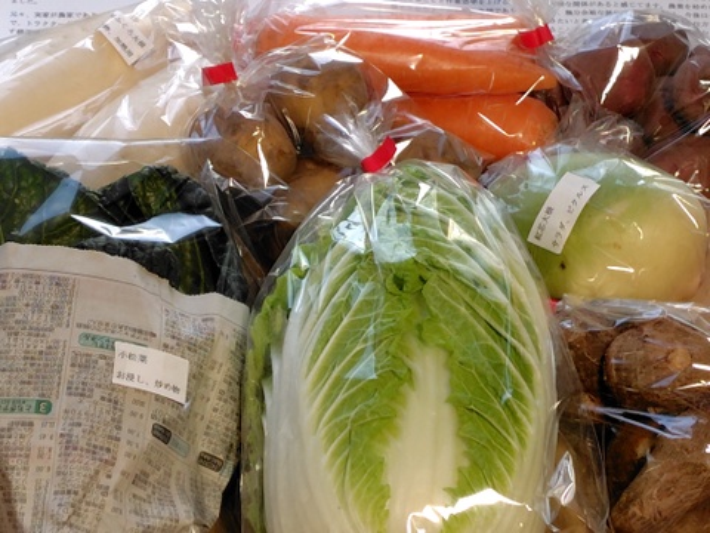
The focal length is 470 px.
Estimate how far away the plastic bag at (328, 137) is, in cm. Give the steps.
Endpoints: (244, 274), (481, 159)
Real span ≈ 15.0 cm
Span in the image = √((481 − 244)² + (274 − 159)²) = 263 px
Depth = focal length × real span / span in the image = 470 × 15.0 / 263 = 26.8 cm
